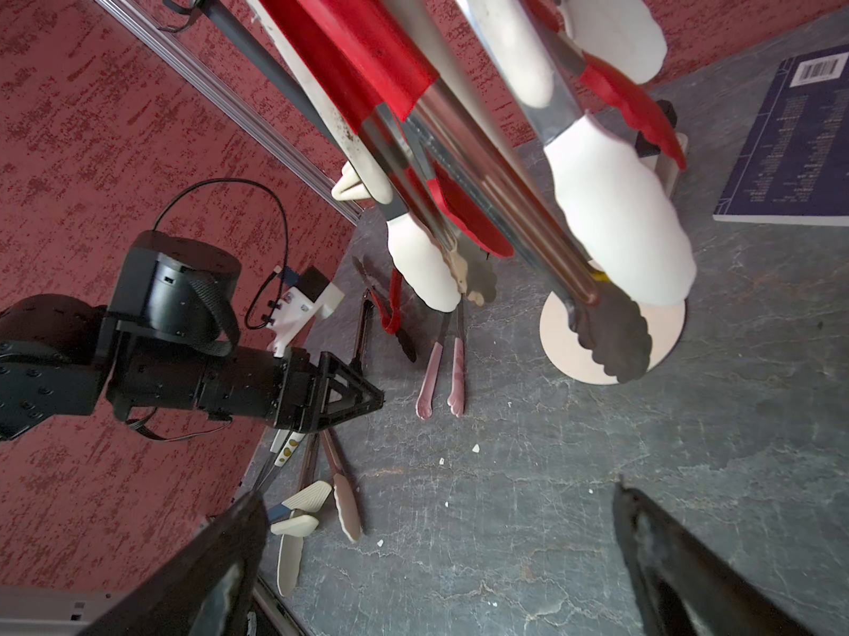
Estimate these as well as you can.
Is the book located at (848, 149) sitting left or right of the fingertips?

Right.

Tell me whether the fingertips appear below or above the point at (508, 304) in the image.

Below.

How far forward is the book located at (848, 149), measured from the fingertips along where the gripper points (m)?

0.260 metres.

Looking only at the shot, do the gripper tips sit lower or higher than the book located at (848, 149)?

Lower.

